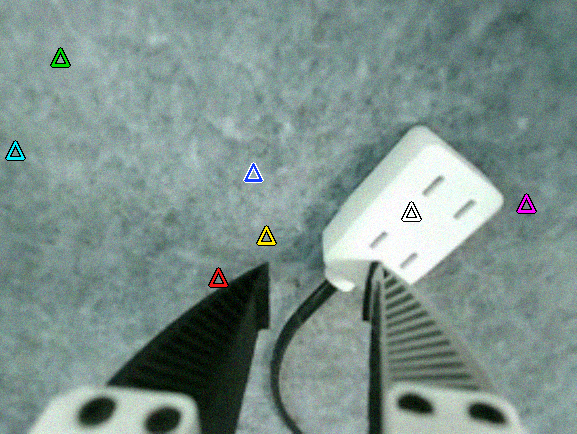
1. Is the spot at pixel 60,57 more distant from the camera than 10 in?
No.
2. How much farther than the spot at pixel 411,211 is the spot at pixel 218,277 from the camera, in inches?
Roughly 1.5 in.
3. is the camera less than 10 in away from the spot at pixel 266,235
Yes.
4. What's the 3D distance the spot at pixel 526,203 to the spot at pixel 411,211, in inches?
Roughly 2.0 in.
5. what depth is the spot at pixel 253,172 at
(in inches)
Roughly 5.6 in.
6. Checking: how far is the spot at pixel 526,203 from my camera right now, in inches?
Roughly 5.7 in.
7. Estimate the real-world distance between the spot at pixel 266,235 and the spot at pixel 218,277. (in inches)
Roughly 1.1 in.
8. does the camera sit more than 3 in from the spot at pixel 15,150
Yes.
